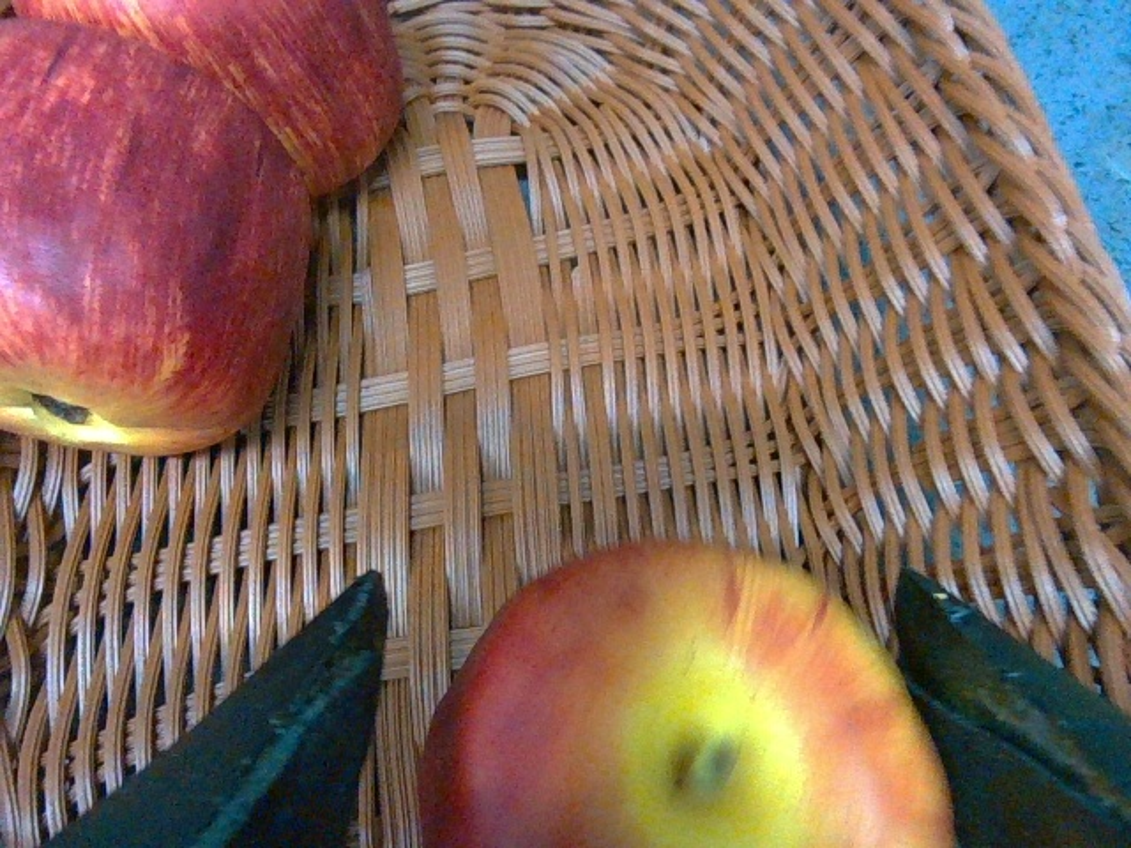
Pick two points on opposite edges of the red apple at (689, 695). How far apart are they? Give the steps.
Real size ~ 5.5 cm
Edges: (446, 695), (907, 695)
Size in the image = 907 - 446 = 461 px
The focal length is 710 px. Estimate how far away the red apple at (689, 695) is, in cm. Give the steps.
Depth = focal length * real size / size in the image = 710 * 5.5 / 461 = 8.5 cm
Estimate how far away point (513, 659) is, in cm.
8.1
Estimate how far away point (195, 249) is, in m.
0.111
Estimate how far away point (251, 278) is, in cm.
12.1
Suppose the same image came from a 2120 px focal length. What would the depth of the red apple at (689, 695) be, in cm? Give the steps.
Depth = focal length * real size / size in the image = 2120 * 5.5 / 461 = 25.3 cm
